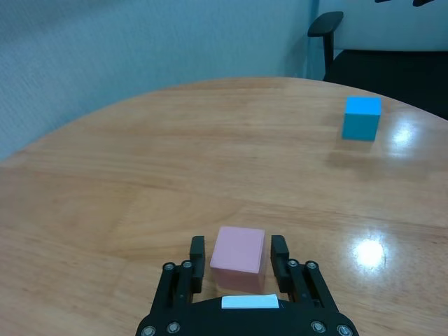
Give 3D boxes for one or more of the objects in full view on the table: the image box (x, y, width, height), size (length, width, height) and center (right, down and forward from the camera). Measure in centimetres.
- pink cube: [211, 227, 55, 66], [3.2, 3.0, 3.1], [1.2, 6.2, 18.0] cm

